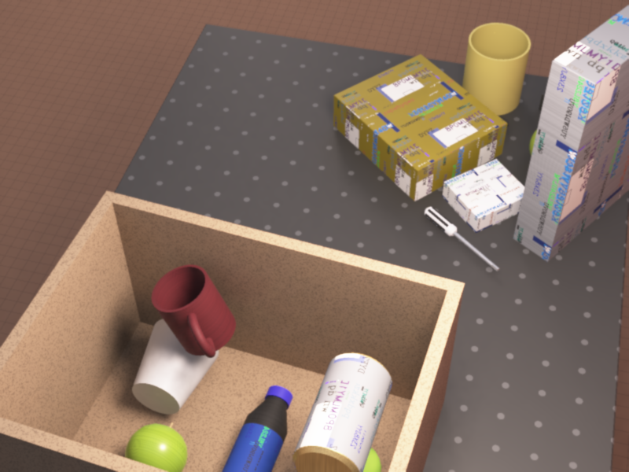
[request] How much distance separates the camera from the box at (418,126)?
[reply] 1.37 meters
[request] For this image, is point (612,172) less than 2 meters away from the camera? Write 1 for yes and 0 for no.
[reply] 1
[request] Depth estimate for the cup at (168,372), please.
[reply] 1.09 meters
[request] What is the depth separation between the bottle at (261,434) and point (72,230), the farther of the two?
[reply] 1.10 meters
